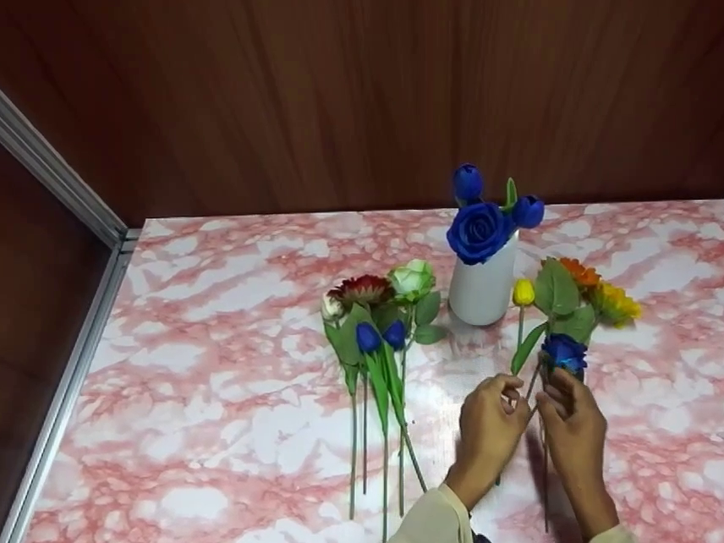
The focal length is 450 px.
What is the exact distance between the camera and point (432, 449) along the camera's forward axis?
60.2 cm

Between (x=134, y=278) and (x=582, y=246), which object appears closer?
(x=582, y=246)

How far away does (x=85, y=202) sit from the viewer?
82.5cm

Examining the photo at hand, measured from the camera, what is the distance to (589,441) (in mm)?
461

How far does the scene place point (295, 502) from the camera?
0.59m

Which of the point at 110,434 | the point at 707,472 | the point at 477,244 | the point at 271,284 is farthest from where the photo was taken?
the point at 271,284

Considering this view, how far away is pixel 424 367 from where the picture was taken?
0.67 m

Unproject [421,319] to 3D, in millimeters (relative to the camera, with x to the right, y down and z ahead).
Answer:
(96, 76, 706)

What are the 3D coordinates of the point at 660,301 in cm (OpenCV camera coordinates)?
(48.6, 4.9, 66.8)

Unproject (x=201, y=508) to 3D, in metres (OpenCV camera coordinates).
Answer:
(-0.205, 0.307, 0.609)

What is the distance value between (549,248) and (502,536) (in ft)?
1.50

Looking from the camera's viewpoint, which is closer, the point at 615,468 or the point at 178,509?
the point at 615,468

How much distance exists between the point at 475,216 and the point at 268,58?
1.193 ft

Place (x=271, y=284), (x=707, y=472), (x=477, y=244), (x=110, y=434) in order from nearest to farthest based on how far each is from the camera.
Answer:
(x=477, y=244)
(x=707, y=472)
(x=110, y=434)
(x=271, y=284)

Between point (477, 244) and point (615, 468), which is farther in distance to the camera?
point (615, 468)

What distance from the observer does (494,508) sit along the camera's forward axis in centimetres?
55.1

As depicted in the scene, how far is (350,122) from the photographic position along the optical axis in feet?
2.29

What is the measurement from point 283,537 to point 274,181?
0.54 meters

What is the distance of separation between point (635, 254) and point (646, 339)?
163 millimetres

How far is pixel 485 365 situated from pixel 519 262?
0.20m

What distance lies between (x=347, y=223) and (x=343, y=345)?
25.6cm

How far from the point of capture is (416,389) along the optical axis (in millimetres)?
653

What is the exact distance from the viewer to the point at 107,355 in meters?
0.75
